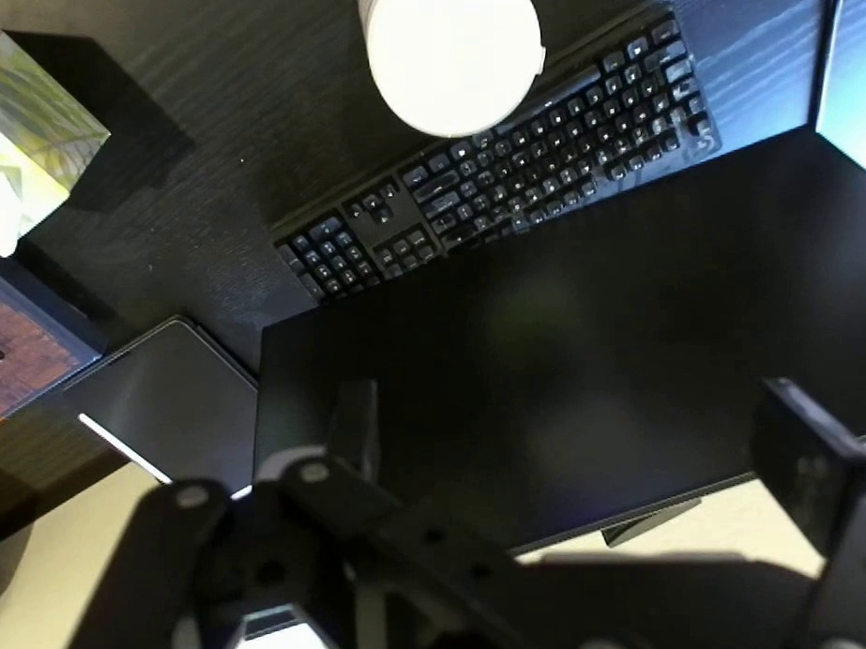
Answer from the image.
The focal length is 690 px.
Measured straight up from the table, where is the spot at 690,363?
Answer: 0.308 metres
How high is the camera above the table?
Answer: 0.639 metres
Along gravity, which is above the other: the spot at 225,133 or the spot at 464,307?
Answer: the spot at 464,307
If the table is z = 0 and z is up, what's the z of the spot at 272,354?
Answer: 0.125 metres
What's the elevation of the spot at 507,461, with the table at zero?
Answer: 0.332 metres
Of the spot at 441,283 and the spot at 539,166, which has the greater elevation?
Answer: the spot at 441,283
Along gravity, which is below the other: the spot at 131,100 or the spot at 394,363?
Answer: the spot at 131,100
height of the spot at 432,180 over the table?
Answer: 0.036 metres
